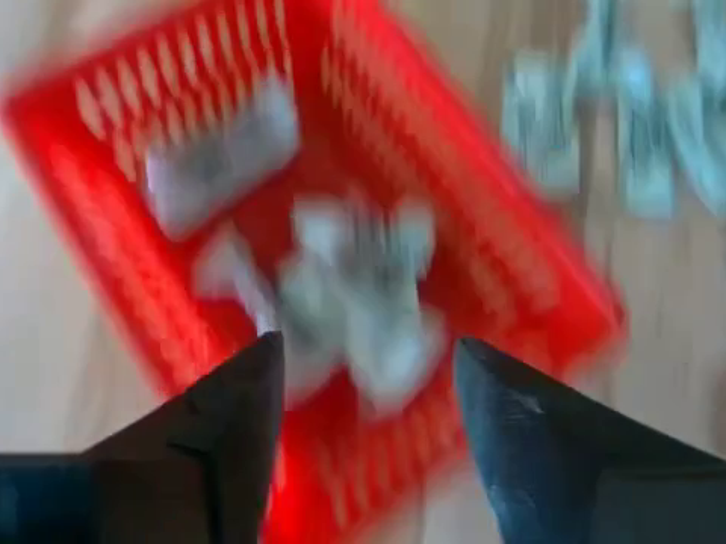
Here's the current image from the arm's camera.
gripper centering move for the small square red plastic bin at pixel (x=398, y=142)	right: 0.5 inches, then up: 1.6 inches
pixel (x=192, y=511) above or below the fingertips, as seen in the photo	below
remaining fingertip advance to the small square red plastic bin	3.3 inches
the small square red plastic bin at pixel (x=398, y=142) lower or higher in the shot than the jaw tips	higher
